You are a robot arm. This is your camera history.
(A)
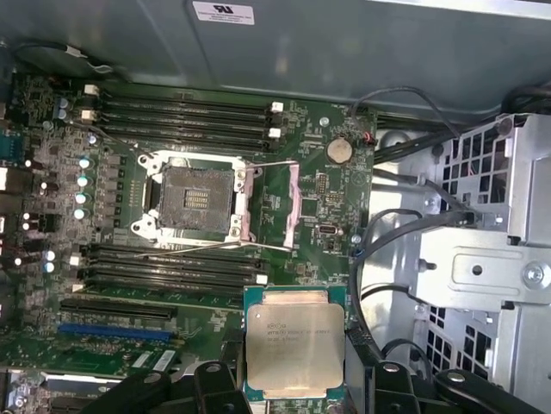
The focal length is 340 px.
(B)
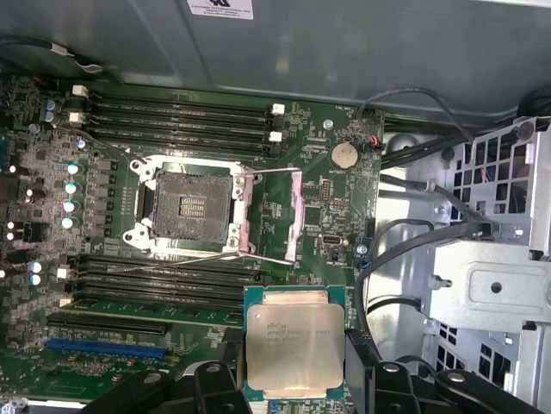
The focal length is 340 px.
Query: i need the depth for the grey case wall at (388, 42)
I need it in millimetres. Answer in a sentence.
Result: The grey case wall at (388, 42) sits 173mm from the camera.
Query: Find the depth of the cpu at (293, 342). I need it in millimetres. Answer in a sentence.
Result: The range from the camera to the cpu at (293, 342) is 145mm.
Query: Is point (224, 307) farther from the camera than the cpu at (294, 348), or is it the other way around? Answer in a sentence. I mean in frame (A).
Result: Between point (224, 307) and the cpu at (294, 348), the more distant from the lens is point (224, 307).
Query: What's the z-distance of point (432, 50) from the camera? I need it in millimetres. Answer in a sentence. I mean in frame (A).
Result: The camera is separated from point (432, 50) by 188mm.
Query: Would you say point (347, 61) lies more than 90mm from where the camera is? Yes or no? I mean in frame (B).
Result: yes
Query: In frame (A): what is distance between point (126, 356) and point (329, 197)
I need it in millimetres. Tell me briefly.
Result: Straight-line distance, point (126, 356) to point (329, 197): 194mm.
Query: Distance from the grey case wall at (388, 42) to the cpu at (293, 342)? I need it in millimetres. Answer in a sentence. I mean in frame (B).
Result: The segment joining the cpu at (293, 342) and the grey case wall at (388, 42) has a length of 154mm.
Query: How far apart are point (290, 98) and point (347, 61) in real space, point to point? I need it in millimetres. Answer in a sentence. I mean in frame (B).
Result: Point (290, 98) and point (347, 61) are 76mm apart.
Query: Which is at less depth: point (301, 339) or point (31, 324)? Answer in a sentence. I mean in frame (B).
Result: Comparing point (301, 339) and point (31, 324), the smaller distance from the camera belongs to point (301, 339).
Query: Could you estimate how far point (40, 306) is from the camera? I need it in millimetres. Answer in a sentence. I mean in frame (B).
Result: The picture puts point (40, 306) at a depth of 265mm.
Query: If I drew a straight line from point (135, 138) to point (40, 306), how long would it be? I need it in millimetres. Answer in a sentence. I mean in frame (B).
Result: Taking depth into account, point (135, 138) and point (40, 306) are 151mm apart.
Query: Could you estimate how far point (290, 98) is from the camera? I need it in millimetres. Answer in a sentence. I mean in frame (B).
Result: Relative to the camera, point (290, 98) sits at a depth of 269mm.
